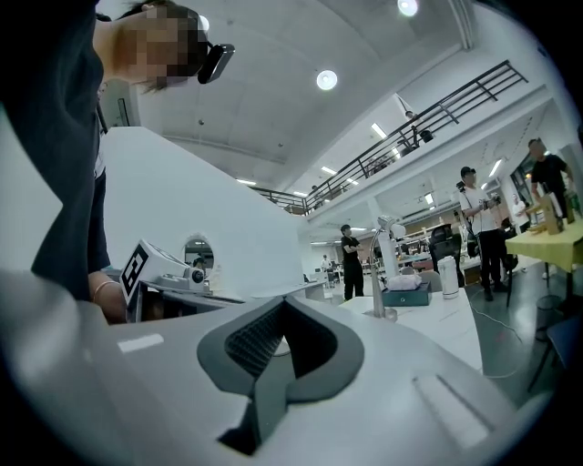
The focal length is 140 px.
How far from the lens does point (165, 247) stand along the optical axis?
4.634ft

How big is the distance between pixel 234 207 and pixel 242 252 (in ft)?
2.373

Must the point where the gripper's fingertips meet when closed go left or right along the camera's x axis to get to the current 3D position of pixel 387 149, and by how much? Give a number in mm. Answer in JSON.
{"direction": "right", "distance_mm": 2609}

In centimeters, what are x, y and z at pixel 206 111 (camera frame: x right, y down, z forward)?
(-277.5, -405.3, 343.3)

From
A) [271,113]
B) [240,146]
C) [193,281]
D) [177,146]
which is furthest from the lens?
[240,146]

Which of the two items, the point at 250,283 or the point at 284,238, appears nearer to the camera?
the point at 250,283

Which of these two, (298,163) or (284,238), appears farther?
(298,163)

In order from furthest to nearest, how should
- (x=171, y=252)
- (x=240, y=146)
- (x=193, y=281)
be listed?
(x=240, y=146) → (x=171, y=252) → (x=193, y=281)

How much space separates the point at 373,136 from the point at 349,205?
364.4 cm

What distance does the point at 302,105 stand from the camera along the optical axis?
3627 millimetres

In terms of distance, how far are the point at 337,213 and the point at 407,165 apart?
2171mm

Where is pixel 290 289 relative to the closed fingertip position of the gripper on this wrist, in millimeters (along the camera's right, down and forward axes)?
(40, 724, 1590)

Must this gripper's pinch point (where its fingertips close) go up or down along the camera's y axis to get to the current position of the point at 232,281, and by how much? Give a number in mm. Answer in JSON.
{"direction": "down", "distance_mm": 667}

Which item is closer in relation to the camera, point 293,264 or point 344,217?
point 293,264

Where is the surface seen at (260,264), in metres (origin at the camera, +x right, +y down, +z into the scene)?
(-0.411, 0.537, 2.078)

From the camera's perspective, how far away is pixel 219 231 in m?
1.884

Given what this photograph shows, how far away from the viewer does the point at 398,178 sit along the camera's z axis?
2397 millimetres

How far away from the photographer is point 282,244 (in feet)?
7.884

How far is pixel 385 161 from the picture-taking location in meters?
2.830

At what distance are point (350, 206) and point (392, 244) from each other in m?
1.444

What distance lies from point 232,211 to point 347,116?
4.405 meters

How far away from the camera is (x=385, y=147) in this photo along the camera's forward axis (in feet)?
8.881

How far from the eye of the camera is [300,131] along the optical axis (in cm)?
463.4

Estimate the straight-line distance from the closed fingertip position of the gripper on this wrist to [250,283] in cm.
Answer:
201.0

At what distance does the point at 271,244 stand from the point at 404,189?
3.388 metres

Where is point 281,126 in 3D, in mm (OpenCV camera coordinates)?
(-206, -3827, 4384)

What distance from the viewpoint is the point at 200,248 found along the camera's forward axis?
6.395 meters
